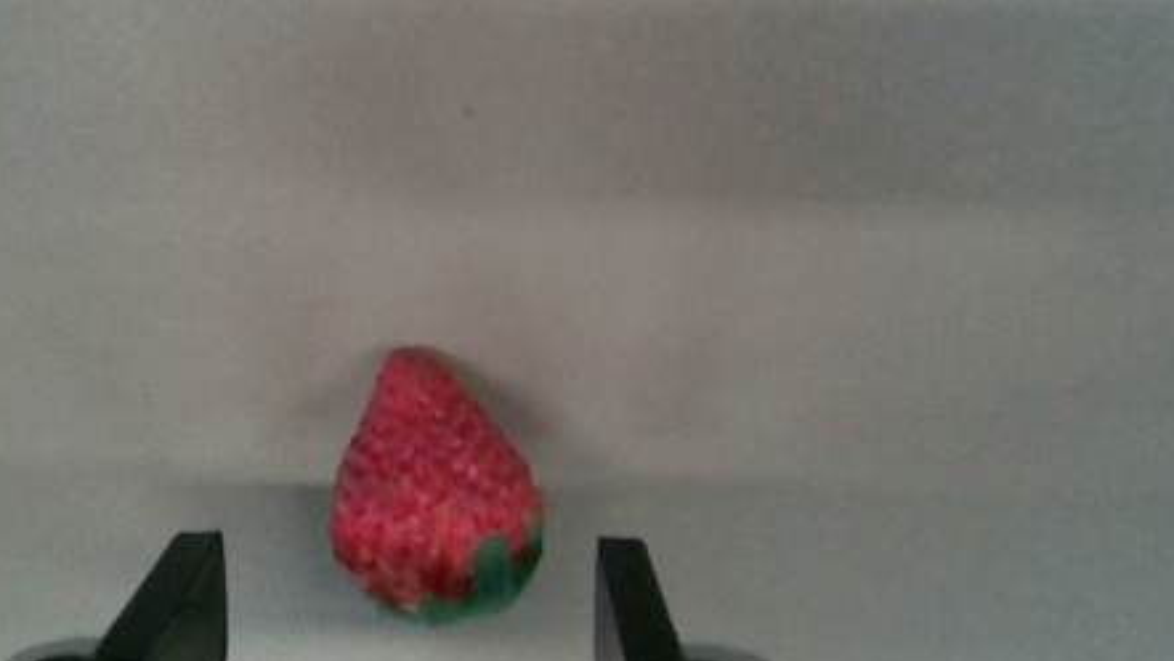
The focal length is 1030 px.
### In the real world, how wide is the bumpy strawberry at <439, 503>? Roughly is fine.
That'd be about 3 cm.

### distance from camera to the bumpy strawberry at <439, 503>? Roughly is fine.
That's 15 cm.

